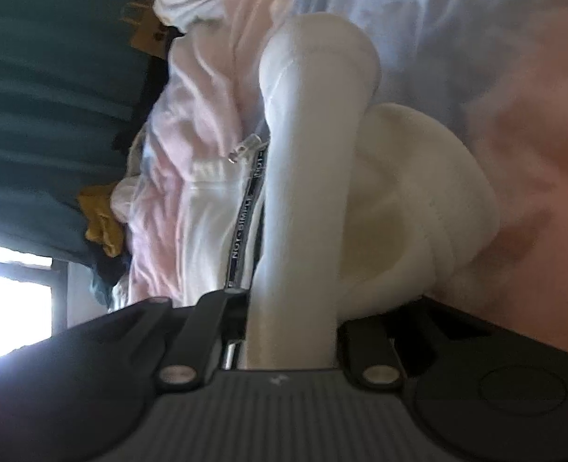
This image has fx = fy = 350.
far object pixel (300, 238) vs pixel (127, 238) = pixel (127, 238)
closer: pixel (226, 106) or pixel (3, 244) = pixel (226, 106)
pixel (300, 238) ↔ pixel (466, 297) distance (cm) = 7
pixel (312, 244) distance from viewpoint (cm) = 7
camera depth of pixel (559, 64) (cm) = 8
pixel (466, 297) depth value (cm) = 11
